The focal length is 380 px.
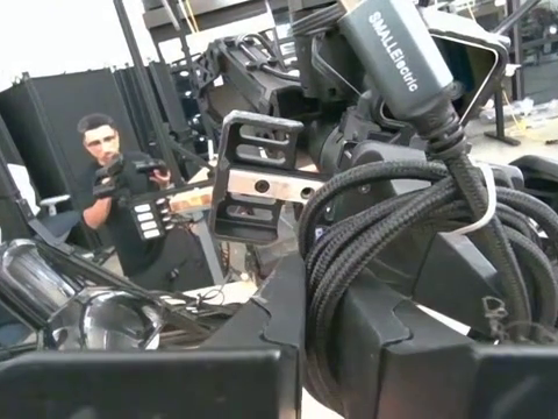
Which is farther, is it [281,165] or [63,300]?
[63,300]

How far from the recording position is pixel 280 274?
0.089 meters

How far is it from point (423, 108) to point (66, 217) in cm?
359.9

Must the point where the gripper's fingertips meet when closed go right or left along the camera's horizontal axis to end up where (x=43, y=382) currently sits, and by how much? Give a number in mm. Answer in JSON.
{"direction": "left", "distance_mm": 35}

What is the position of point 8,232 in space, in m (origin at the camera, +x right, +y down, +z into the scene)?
(-0.393, 0.033, 0.554)

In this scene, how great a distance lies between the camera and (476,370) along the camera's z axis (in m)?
0.035

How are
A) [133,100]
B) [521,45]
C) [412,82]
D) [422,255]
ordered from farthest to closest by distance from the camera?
[521,45] → [133,100] → [422,255] → [412,82]

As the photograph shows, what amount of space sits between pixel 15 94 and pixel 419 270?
3.843 m

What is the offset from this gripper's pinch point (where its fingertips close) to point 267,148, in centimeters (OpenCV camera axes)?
(-1.7, -4.4, 5.6)

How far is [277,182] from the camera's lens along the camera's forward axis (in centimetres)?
16.4

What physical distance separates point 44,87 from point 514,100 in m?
4.805

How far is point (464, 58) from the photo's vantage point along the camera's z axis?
0.171m

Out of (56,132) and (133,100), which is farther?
(133,100)

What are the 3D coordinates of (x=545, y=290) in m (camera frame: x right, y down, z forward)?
(0.071, 0.022, 0.099)

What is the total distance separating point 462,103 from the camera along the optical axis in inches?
7.11

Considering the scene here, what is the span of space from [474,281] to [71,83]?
12.653 feet

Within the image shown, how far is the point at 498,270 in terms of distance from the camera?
0.097 metres

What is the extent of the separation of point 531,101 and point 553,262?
5.167 meters

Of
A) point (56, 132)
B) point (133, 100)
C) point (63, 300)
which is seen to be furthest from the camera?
point (133, 100)

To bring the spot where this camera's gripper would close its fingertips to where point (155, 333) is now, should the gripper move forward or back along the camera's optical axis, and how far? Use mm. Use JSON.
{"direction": "forward", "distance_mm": 224}

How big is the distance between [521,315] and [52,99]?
12.369 ft

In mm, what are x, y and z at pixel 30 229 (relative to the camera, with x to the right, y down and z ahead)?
(-363, 30, 558)

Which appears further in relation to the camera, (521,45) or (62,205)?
(521,45)

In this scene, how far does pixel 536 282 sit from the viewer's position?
0.099 meters

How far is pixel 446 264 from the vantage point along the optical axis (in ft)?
0.401

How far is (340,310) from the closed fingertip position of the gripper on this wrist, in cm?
2.7

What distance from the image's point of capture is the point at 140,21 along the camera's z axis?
4.284 m
